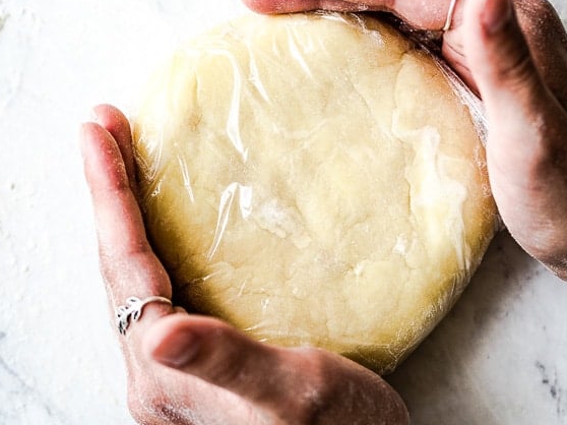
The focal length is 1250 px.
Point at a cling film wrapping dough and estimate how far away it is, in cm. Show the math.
Position in the image: (314, 184)
Opposite edges: (165, 65), (457, 294)
Size in pixels = sqrt((457 - 165)**2 + (294 - 65)**2) = 371 px
True size ~ 11.9 cm
Depth = focal length * true size / size in pixels = 1250 * 11.9 / 371 = 40.1 cm
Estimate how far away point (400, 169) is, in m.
0.405
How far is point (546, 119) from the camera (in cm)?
36.3
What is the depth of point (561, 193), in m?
0.385
